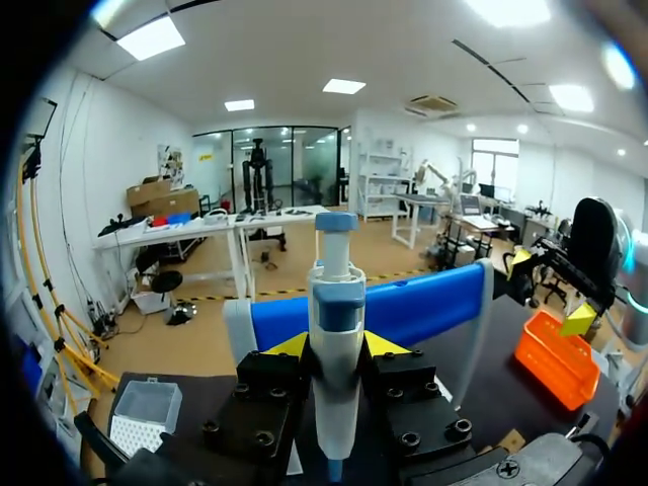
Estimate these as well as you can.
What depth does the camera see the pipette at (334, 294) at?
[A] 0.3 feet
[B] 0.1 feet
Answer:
A
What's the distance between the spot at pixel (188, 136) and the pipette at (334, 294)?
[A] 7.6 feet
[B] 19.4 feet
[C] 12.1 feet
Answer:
B
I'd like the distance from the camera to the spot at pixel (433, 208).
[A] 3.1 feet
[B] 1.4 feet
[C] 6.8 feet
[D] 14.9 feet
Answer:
D
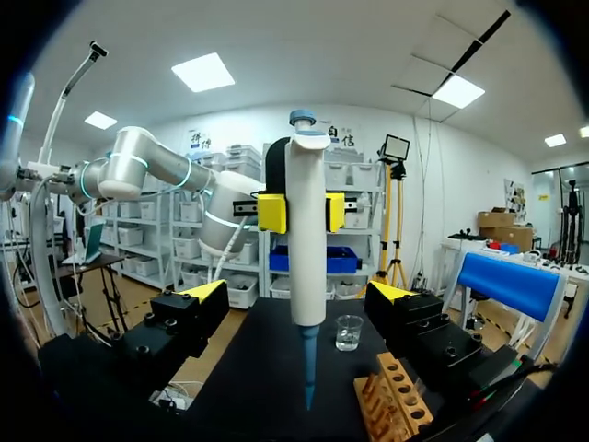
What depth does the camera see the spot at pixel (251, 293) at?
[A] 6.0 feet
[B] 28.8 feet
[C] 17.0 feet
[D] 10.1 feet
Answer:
A
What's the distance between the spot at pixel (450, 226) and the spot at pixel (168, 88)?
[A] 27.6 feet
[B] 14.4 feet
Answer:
B
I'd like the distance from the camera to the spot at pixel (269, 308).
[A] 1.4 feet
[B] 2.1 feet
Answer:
B
